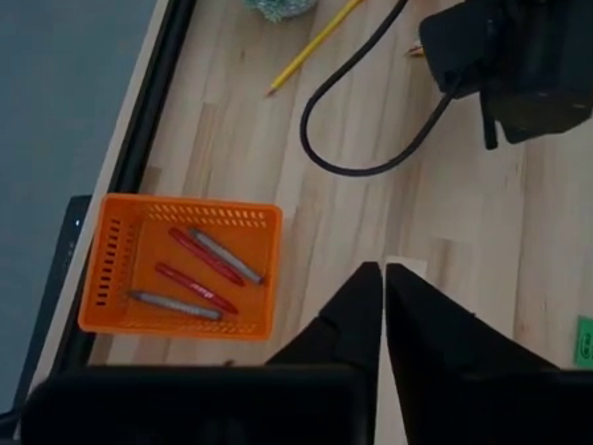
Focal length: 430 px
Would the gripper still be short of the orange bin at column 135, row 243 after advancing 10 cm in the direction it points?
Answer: Yes.
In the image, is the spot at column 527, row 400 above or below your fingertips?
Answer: Below.
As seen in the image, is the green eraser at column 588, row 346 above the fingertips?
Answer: No.
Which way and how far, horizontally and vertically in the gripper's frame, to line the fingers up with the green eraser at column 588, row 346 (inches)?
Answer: Right 8.8 in and down 8.4 in.
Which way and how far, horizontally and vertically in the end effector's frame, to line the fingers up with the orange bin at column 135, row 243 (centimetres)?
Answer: Left 21.3 cm and down 10.7 cm.
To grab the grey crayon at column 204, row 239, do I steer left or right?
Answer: Left.
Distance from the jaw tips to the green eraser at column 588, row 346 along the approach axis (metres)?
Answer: Roughly 0.254 m.
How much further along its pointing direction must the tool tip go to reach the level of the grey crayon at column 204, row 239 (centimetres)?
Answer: Roughly 27.2 cm.
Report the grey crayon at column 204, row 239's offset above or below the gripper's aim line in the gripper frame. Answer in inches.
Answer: Down 4.2 in.
